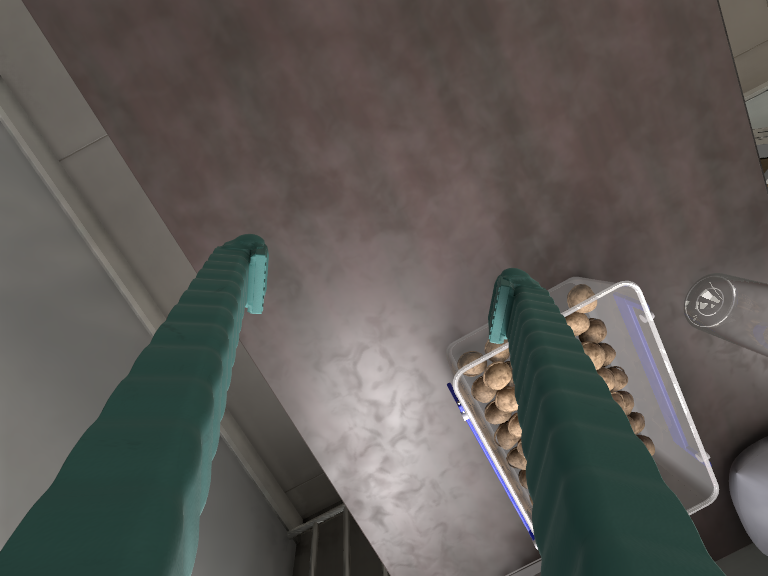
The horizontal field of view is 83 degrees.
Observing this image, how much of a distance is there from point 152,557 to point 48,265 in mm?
1161

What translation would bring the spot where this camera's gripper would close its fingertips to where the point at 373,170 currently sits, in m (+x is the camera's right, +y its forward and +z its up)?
(-0.010, 0.232, 0.143)

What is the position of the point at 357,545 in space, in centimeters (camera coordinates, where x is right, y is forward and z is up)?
(-7.8, 127.6, -75.5)

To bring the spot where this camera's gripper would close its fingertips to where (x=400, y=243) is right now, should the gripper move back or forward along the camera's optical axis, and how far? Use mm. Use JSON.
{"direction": "forward", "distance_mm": 255}

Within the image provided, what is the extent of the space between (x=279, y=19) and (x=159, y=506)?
0.544 meters

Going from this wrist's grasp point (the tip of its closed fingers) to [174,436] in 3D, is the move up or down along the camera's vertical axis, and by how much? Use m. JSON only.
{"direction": "down", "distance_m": 0.031}

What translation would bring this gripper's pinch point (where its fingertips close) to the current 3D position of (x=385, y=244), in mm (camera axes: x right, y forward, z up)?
(4, 254, 54)

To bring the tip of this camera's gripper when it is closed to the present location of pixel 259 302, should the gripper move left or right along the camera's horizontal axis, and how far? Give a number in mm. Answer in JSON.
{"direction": "left", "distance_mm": 74}

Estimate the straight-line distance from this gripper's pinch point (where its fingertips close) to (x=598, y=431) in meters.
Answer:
0.205

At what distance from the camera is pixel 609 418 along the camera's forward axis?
11.8cm

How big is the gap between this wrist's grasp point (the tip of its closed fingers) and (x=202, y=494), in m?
0.210

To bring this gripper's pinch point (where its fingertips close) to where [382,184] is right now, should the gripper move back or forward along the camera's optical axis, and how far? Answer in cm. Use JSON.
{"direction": "forward", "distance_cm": 23.7}

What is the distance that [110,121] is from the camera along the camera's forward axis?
0.496 meters

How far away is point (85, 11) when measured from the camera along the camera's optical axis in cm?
47.0

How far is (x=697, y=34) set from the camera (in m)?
0.535

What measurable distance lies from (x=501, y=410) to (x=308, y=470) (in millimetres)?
1070

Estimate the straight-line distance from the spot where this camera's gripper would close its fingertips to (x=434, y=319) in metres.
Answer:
0.295

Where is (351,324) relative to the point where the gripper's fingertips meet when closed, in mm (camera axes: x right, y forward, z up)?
(-41, 273, -50)

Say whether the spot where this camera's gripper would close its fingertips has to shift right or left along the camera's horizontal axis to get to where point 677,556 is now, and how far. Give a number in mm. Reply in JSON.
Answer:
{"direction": "right", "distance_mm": 52}

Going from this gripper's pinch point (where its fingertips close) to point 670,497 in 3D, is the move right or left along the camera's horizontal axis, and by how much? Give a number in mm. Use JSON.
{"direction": "right", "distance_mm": 60}
